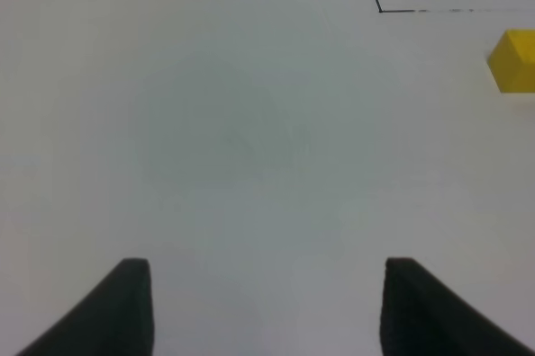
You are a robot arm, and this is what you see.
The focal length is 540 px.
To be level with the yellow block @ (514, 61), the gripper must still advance 36.0 centimeters.
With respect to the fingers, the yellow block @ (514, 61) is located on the right.
